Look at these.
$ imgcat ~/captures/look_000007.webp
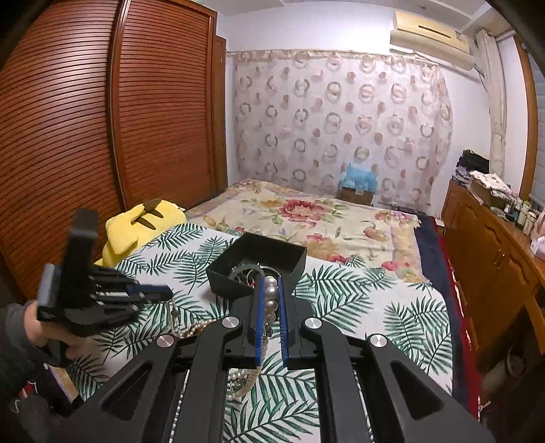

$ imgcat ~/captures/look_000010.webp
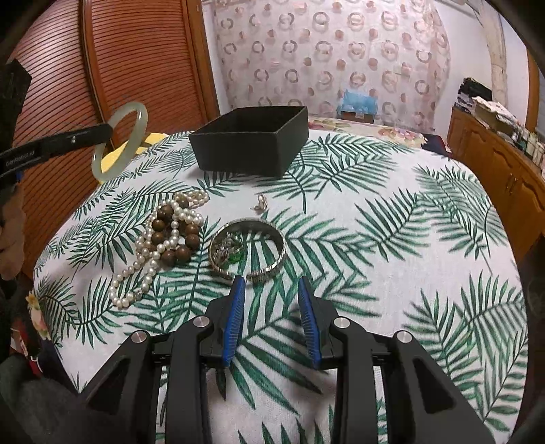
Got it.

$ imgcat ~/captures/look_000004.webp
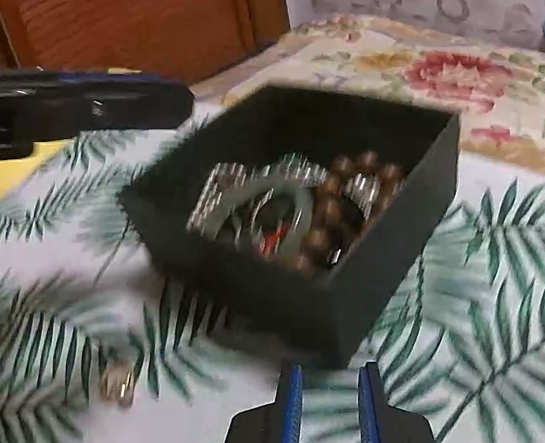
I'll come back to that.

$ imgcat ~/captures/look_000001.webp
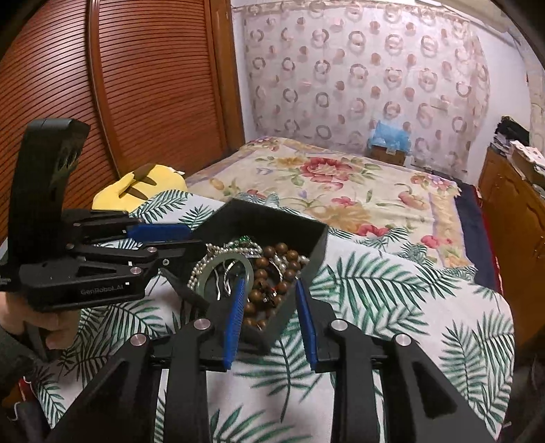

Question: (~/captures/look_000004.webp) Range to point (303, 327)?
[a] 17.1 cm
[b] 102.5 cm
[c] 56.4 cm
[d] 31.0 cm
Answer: a

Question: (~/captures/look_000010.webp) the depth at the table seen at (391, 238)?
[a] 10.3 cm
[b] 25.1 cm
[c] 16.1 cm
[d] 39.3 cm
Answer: c

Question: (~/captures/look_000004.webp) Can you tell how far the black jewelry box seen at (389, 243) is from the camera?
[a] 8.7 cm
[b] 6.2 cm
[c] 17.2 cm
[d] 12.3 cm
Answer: c

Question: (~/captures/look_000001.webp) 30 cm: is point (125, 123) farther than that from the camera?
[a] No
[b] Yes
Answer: b

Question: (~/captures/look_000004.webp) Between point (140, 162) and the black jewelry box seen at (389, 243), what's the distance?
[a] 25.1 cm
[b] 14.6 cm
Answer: a

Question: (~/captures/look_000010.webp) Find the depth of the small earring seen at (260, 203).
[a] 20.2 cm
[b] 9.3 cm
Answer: a

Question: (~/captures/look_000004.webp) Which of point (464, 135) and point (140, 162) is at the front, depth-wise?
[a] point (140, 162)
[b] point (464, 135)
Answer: a

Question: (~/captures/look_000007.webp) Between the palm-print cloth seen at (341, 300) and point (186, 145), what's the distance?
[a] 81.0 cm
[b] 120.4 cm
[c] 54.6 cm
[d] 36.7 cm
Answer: b

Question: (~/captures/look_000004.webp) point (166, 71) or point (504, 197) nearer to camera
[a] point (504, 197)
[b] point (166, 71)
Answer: a

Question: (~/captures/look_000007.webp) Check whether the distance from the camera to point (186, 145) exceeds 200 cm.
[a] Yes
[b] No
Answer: b

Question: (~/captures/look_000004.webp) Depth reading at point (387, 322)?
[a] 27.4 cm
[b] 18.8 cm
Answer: b

